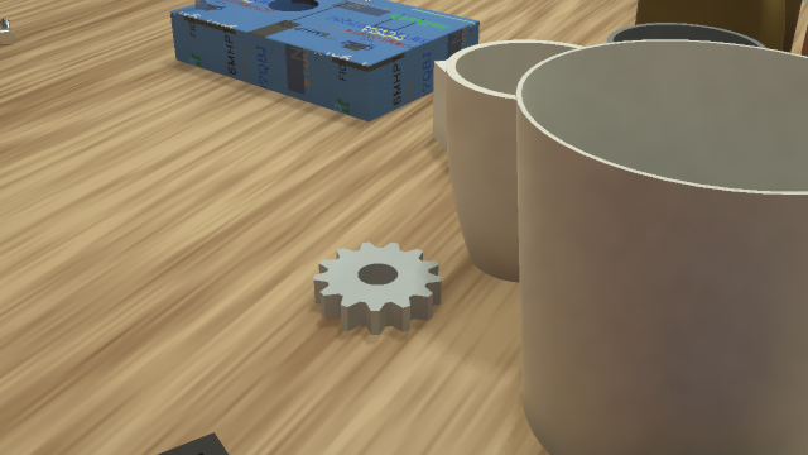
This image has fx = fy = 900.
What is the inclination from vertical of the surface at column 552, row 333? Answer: ~5°.
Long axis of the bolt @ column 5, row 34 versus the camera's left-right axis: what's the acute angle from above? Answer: ~68°.
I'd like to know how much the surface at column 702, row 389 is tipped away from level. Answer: ~85°.
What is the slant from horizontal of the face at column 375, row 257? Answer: ~1°.
